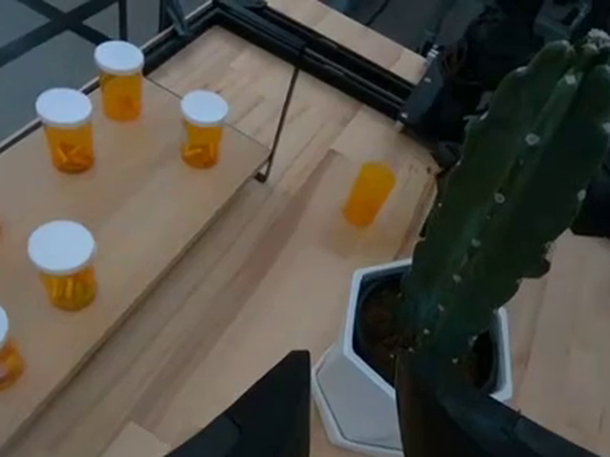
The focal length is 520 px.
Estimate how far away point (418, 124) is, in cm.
71.6
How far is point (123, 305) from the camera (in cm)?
43.5
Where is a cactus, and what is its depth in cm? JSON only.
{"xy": [536, 142], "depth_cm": 23.0}
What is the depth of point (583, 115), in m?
0.223
